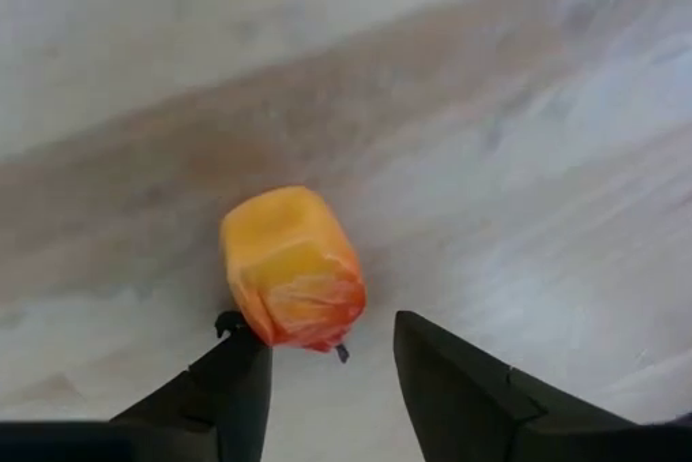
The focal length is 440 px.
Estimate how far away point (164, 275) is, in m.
0.095
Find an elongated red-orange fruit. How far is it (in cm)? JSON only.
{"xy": [293, 273], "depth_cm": 7.6}
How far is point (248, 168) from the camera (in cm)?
8.7
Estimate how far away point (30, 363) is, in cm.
9.8
